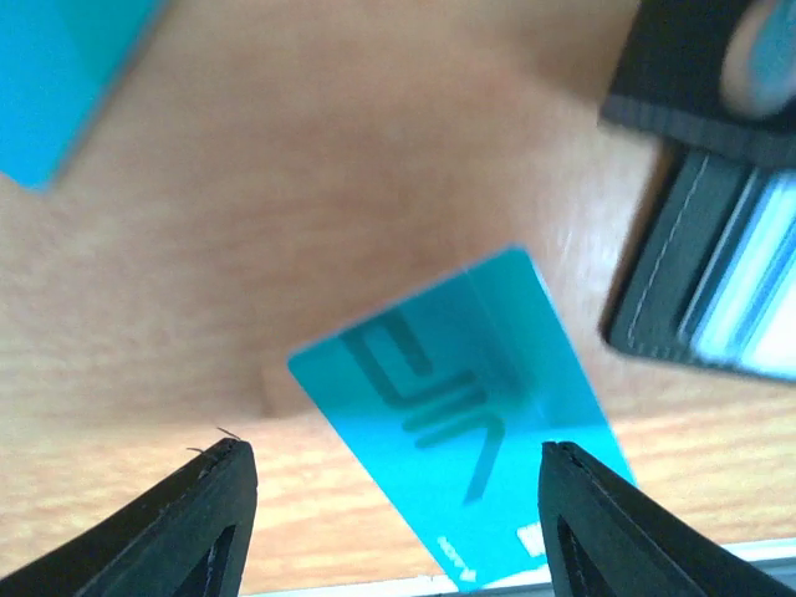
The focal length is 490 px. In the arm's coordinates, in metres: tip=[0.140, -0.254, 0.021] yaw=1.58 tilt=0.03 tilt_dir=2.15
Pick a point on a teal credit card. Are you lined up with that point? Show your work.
Teal credit card: pixel (445, 388)
Spot straight below the gripper: (396, 422)
Gap right in the image ≈ 0.011 m
Gap up in the image ≈ 0.009 m
Image right, in the arm's axes = (cos(yaw), sin(yaw)) = (cos(1.58), sin(1.58)) = (-0.009, 1.000)
Image up, in the arm's axes = (-sin(yaw), cos(yaw)) = (-1.000, -0.009)
Move = gap right * image right + gap up * image up = 0.011 * (-0.009, 1.000) + 0.009 * (-1.000, -0.009) = (-0.009, 0.011) m
Target = tip + move = (0.140, -0.254) + (-0.009, 0.011) = (0.131, -0.243) m
Length of the move = sqrt((-0.009)^2 + 0.011^2) = 0.014 m
Lined up (within 0.02 m)? 0.014 < 0.02, so yes
